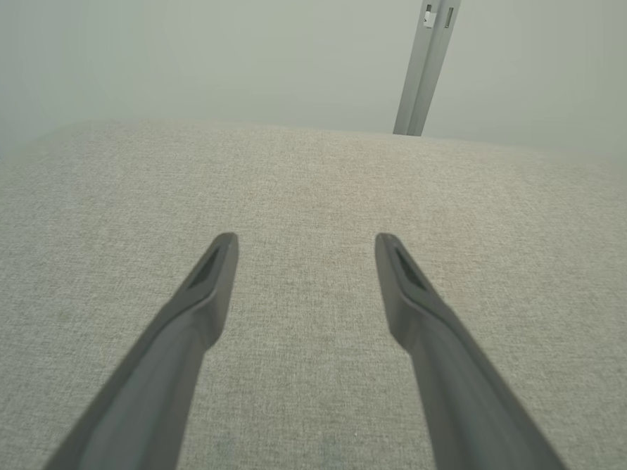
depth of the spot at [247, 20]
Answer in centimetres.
61.9 cm.
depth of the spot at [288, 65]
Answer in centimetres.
67.2 cm.
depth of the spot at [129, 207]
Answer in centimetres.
26.9 cm.
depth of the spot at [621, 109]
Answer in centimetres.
73.9 cm.
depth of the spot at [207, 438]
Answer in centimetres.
15.5 cm.
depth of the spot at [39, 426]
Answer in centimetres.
14.9 cm.
